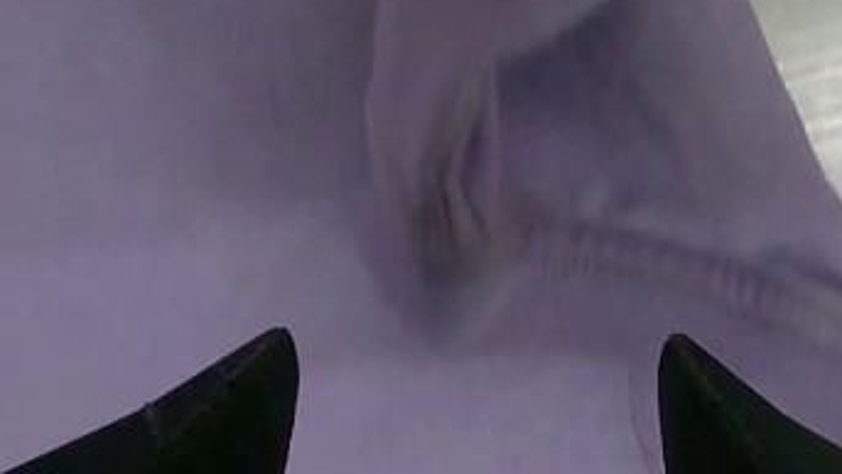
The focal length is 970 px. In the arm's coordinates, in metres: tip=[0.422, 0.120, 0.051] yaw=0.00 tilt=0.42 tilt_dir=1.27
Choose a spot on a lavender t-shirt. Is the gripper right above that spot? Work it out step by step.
Lavender t-shirt: pixel (74, 18)
Spot straight below the gripper: (459, 254)
Gap right in the image ~ -0.059 m
Gap up in the image ~ 0.047 m
Image right, in the arm's axes = (cos(yaw), sin(yaw)) = (cos(0.00), sin(0.00)) = (1.000, 0.000)
Image up, in the arm's axes = (-sin(yaw), cos(yaw)) = (0.000, 1.000)
Move = gap right * image right + gap up * image up = -0.059 * (1.000, 0.000) + 0.047 * (0.000, 1.000) = (-0.059, 0.047) m
Target = tip + move = (0.422, 0.120) + (-0.059, 0.047) = (0.363, 0.167) m
Length of the move = sqrt((-0.059)**2 + 0.047**2) = 0.075 m
Lined up (within 0.02 m)? 0.075 >= 0.02, so no
